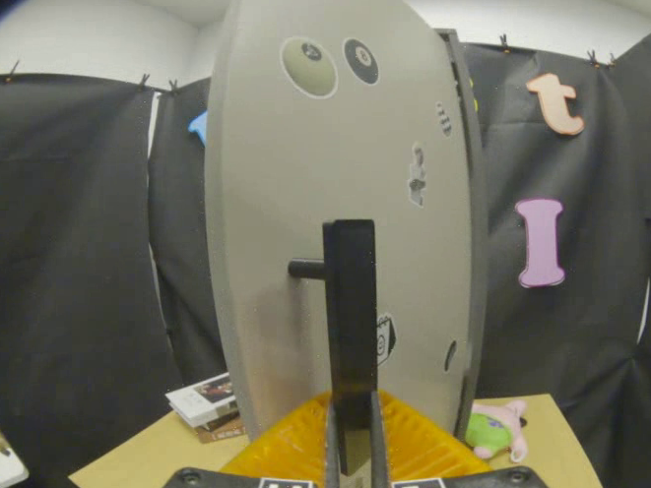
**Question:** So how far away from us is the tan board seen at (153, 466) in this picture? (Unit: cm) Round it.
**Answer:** Around 49 centimeters.

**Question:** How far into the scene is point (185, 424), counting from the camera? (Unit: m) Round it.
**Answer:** 0.73 meters or so.

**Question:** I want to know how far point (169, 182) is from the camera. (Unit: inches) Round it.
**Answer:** Roughly 45 inches from the viewpoint.

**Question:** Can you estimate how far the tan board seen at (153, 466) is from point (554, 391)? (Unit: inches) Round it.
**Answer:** About 53 inches, straight-line.

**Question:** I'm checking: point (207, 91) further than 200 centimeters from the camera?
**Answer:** no

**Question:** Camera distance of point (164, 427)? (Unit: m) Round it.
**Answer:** It's roughly 0.70 meters from the lens.

